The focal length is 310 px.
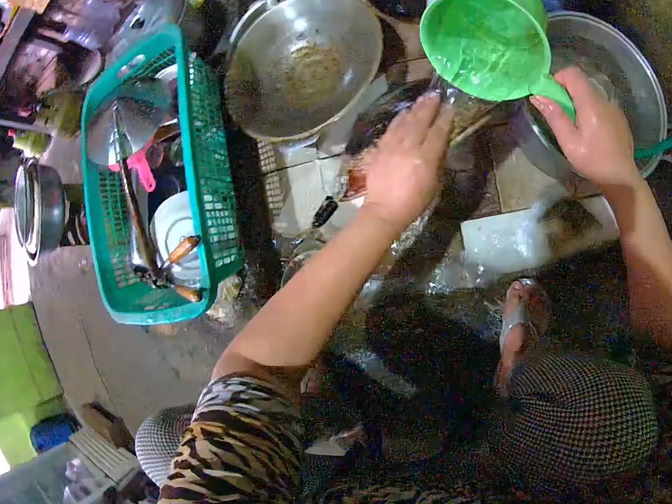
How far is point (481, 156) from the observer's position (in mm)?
607

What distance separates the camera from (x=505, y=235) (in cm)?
60.9

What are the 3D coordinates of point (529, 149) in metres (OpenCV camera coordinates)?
(0.431, -0.228, 0.563)

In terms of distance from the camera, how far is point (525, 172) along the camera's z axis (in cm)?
57.5

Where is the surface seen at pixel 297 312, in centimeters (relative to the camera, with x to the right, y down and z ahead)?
(-4.1, 6.3, 31.6)

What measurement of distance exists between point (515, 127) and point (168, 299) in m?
0.89

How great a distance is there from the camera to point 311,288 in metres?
0.32

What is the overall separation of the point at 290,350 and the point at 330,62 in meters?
0.66

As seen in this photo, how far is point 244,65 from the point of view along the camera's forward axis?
641 mm

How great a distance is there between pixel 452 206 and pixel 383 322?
301 millimetres

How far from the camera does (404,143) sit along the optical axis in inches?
12.61

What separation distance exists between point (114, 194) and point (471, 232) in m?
0.91

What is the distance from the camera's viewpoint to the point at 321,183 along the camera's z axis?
0.73 m

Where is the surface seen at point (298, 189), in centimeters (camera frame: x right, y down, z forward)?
(-9.3, -15.2, 74.1)

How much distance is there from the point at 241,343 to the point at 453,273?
50.4cm

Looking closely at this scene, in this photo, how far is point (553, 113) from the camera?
22.3 cm

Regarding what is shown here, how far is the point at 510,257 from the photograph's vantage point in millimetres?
604
